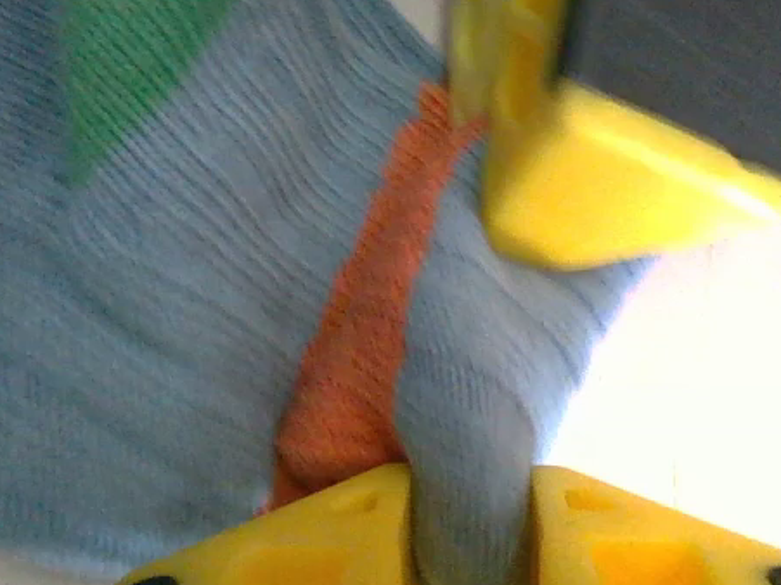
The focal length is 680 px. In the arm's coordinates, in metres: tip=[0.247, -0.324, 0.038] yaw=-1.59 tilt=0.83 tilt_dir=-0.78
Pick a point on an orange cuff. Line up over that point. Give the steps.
Orange cuff: pixel (361, 338)
Going straight down, the gripper lands at: (472, 503)
Offset right in the image ≈ -0.013 m
Offset up in the image ≈ 0.023 m
Image right, in the arm's axes = (cos(yaw), sin(yaw)) = (cos(-1.59), sin(-1.59)) = (-0.019, -1.000)
Image up, in the arm's axes = (-sin(yaw), cos(yaw)) = (1.000, -0.019)
Move = offset right × image right + offset up × image up = -0.013 × (-0.019, -1.000) + 0.023 × (1.000, -0.019) = (0.023, 0.013) m
New position = tip + move = (0.247, -0.324) + (0.023, 0.013) = (0.270, -0.311) m
Length of the move = √(0.023² + 0.013²) = 0.026 m
Lined up to begin with (within 0.02 m)? 0.026 ≥ 0.02, so no
